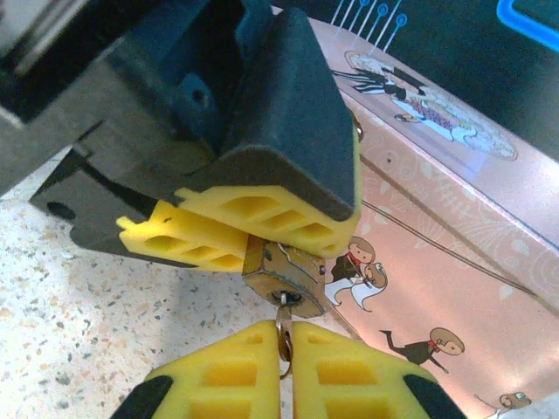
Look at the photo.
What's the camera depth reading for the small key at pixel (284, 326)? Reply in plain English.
About 0.087 metres.

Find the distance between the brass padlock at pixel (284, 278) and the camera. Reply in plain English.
About 0.089 metres from the camera.

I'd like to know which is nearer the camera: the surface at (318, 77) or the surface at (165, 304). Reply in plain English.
The surface at (318, 77) is closer to the camera.

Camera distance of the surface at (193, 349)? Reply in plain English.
I'd estimate 0.138 metres.

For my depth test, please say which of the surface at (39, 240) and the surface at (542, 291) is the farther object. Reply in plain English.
The more distant is the surface at (39, 240).

